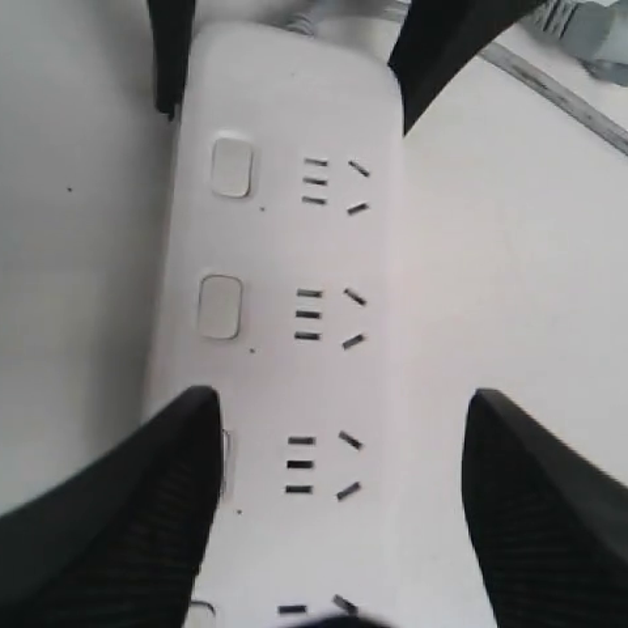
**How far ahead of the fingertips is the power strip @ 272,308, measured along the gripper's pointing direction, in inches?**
2.7 in

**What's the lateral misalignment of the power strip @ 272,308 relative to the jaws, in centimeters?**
1.9 cm left

